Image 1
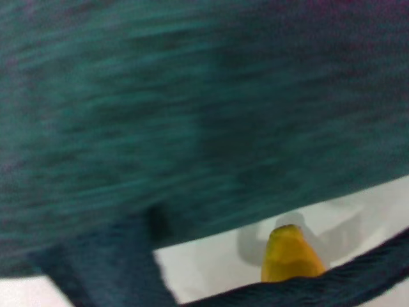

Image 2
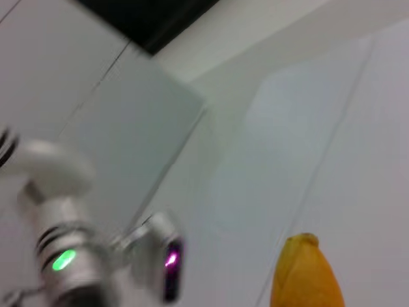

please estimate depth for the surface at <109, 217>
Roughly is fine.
130 cm
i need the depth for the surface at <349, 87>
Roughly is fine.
73 cm
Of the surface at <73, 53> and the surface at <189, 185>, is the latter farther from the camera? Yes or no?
no
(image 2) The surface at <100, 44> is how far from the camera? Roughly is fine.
140 cm
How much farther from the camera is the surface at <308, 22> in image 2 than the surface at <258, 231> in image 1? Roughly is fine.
86 cm
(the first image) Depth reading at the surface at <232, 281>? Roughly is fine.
20 cm
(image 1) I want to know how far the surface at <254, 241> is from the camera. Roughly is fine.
20 cm
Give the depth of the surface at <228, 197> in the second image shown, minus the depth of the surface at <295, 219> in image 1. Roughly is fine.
65 cm
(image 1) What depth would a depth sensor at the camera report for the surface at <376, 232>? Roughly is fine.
20 cm
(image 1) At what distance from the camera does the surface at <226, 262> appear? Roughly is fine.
20 cm
